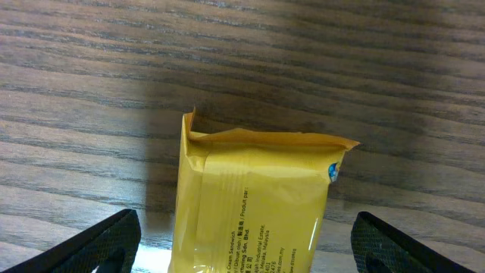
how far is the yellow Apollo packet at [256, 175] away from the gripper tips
My estimate: 27 mm.
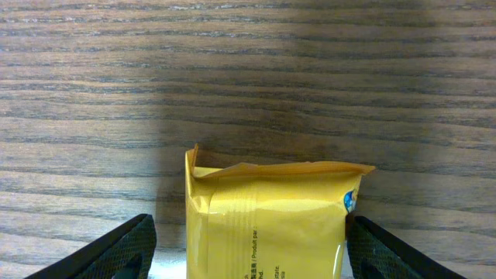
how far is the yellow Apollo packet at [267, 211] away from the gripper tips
My estimate: 26 mm.
